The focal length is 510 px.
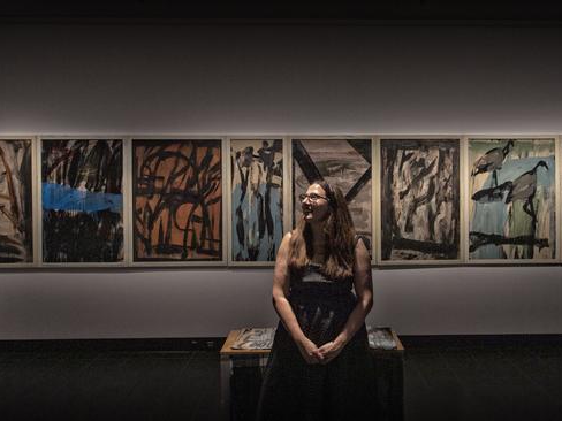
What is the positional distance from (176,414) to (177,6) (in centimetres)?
369

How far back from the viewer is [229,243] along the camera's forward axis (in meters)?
5.34

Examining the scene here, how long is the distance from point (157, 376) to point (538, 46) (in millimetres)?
5027

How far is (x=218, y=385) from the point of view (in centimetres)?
442

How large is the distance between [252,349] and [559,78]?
424 centimetres

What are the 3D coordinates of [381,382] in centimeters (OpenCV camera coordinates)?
(69, 118, 347)

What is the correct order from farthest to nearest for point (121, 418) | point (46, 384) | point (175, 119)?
1. point (175, 119)
2. point (46, 384)
3. point (121, 418)

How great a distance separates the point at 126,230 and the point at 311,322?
10.0 ft

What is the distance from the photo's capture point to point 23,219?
17.9 feet

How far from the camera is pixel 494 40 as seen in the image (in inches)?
207

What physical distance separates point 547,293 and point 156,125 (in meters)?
4.47

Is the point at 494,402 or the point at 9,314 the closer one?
the point at 494,402

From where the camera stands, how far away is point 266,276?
539 cm

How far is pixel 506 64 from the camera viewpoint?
17.3 feet

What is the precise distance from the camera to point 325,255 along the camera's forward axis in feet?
9.76

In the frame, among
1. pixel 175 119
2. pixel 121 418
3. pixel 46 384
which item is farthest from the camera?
pixel 175 119

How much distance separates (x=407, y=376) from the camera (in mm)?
4555

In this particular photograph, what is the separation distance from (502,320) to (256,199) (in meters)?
2.89

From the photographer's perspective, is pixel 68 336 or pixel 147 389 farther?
pixel 68 336

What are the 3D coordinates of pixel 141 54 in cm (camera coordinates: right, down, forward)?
(-145, -162, 544)

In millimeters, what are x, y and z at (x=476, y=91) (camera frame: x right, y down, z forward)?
(2048, -1252, 5268)

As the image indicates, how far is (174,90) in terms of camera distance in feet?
17.8
